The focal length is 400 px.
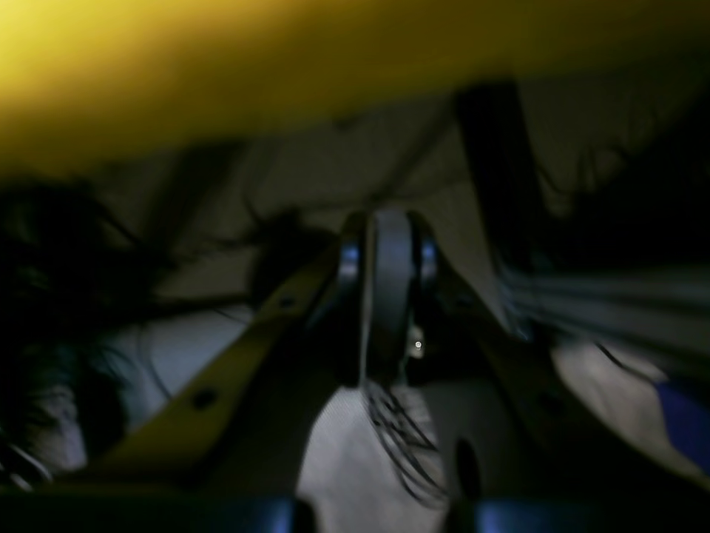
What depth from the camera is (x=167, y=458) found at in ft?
0.179

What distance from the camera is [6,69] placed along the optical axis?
10.9 centimetres

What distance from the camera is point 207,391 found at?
6.7 cm

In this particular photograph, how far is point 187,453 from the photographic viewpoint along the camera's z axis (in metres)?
0.055

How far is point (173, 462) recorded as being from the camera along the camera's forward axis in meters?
0.054
